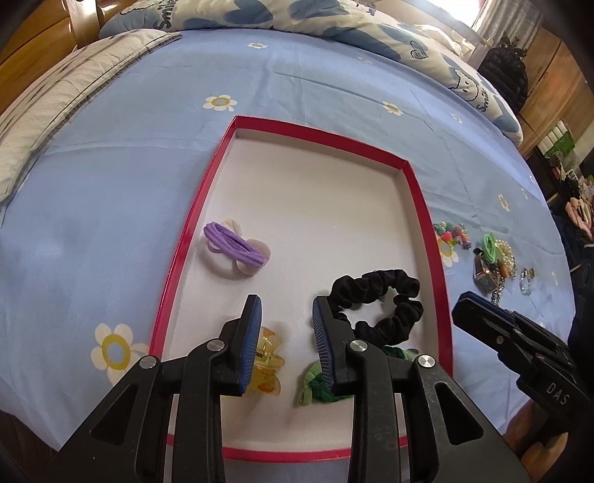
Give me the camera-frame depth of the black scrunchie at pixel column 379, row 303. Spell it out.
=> seven inches
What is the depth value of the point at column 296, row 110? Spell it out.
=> eleven inches
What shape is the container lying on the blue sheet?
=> Rectangular
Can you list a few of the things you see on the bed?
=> Tray, hair ties, yellow clip, pillow, bedding
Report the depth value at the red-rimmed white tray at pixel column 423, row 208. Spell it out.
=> eight inches
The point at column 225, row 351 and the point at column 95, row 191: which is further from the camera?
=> the point at column 95, row 191
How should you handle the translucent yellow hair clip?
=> Grip it gently to avoid cracking it
